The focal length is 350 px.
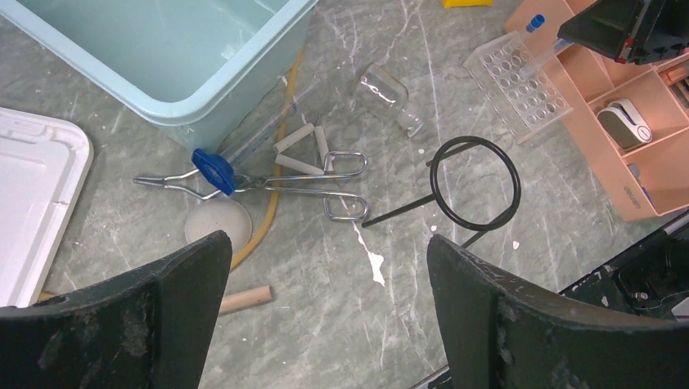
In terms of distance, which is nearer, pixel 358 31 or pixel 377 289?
pixel 377 289

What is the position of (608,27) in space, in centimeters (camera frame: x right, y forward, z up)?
(24.1, 32.2, 15.3)

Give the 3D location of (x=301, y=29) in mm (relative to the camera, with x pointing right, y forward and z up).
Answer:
(-41, 338, 158)

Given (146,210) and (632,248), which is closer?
(146,210)

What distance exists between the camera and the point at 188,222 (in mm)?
346

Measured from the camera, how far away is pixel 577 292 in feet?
1.387

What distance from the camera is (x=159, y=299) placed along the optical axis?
0.298ft

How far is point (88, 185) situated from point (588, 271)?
0.573 metres

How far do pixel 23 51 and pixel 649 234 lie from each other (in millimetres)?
778

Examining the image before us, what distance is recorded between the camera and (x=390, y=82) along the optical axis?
0.406m

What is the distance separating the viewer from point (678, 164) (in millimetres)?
436

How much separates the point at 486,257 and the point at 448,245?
320 mm

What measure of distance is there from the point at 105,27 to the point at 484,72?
0.454 meters

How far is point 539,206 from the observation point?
445 mm

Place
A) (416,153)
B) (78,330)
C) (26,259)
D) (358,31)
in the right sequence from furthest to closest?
1. (358,31)
2. (416,153)
3. (26,259)
4. (78,330)

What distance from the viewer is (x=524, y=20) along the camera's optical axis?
0.482 metres

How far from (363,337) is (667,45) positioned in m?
0.373

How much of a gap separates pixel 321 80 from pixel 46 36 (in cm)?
26.2

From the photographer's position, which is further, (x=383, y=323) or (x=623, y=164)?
(x=623, y=164)

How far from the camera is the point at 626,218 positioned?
462 mm

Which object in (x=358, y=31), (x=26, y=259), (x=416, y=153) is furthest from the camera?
(x=358, y=31)

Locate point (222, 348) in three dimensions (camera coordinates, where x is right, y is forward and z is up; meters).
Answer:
(-0.115, 0.330, -0.146)

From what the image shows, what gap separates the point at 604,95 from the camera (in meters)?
0.448
